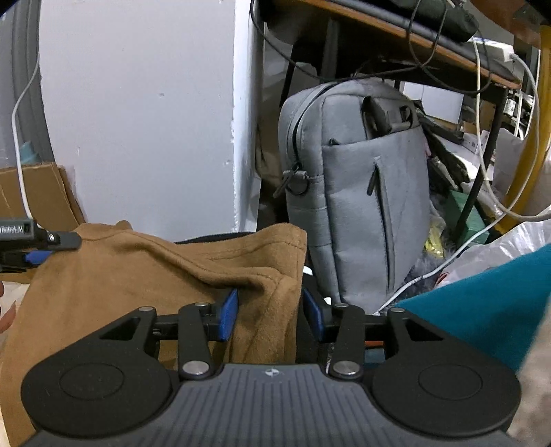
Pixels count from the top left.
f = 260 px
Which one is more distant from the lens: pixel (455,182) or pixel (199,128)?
pixel (455,182)
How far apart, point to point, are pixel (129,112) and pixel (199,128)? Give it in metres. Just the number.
0.077
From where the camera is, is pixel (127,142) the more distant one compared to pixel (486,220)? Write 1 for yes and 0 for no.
0
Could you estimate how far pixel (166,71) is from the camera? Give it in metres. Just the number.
0.181
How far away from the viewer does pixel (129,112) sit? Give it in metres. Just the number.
0.200
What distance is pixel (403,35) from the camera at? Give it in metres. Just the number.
0.212
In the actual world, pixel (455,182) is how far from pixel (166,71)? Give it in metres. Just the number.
0.824
